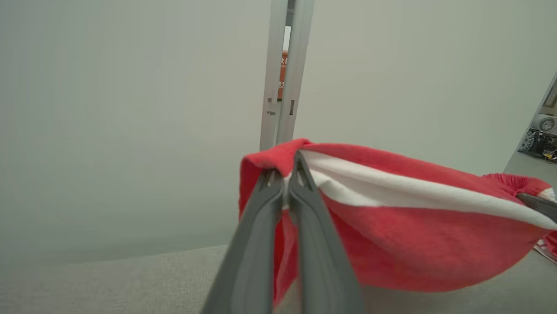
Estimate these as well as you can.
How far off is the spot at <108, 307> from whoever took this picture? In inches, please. 8.3 in.
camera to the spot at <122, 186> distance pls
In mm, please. 485 mm.
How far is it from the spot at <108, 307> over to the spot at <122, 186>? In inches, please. 13.2 in.
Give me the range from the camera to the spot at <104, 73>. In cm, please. 37.6 cm.
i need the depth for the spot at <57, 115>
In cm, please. 38.6 cm.
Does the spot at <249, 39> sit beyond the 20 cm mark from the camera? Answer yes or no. Yes.
